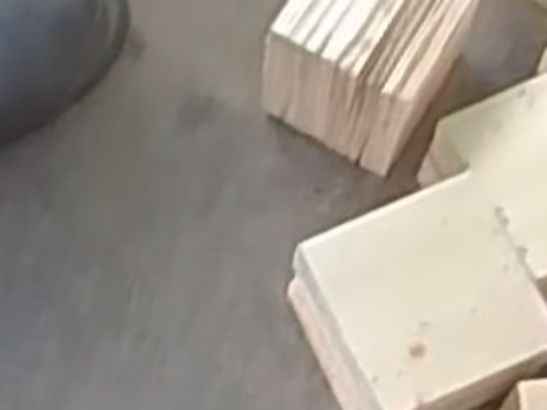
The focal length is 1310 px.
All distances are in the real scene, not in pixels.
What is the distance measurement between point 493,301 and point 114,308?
195mm

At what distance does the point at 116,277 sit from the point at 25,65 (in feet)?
0.40

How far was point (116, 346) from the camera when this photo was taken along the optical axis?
0.68 m

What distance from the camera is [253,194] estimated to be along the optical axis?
0.71m

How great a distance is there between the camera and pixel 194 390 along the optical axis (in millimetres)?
674

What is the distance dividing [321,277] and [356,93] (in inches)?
3.96

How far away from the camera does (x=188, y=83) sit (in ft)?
2.44

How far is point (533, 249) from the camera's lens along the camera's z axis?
0.63m

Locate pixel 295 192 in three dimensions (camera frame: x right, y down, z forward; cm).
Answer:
(1.2, -0.7, 71.8)

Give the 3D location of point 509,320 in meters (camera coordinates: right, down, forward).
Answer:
(0.109, 0.053, 0.618)

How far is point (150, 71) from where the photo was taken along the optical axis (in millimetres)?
744

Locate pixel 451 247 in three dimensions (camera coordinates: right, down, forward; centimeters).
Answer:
(8.4, 2.0, 63.1)

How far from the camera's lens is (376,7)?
0.67 m

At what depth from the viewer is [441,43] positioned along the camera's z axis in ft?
2.20

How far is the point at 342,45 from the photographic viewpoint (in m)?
0.65
